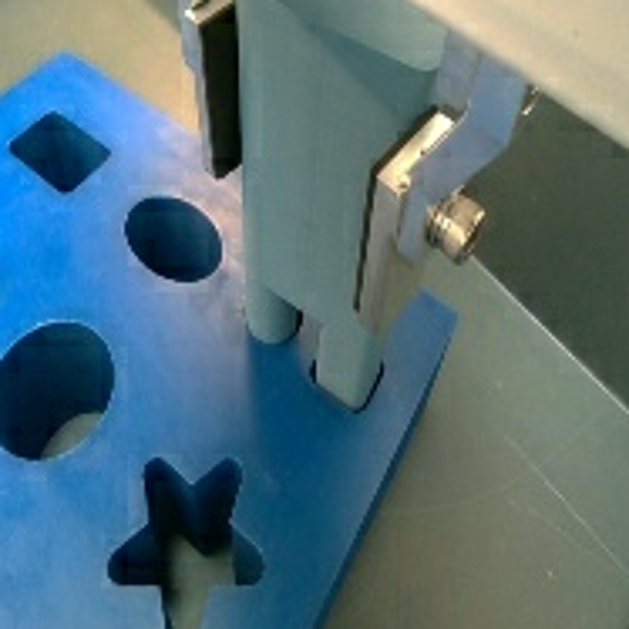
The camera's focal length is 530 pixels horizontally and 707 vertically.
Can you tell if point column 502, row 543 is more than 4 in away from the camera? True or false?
true
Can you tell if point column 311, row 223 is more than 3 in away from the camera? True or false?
true
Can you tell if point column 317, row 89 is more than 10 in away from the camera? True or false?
false
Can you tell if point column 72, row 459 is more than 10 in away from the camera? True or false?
false
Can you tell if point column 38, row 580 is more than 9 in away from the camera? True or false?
false
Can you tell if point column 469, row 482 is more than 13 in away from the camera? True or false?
false
